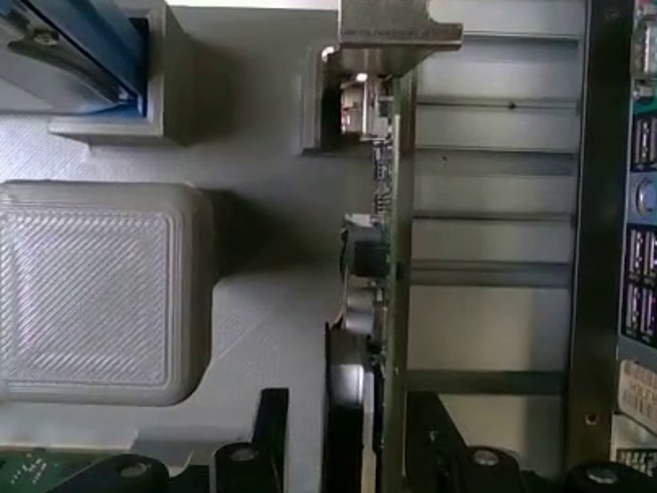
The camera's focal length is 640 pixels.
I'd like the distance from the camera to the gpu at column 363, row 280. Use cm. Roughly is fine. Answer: 15 centimeters
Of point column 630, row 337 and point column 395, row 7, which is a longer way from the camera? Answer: point column 630, row 337
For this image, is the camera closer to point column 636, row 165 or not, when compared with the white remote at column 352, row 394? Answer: white remote not found
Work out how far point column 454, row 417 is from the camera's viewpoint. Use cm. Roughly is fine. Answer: 23 centimeters
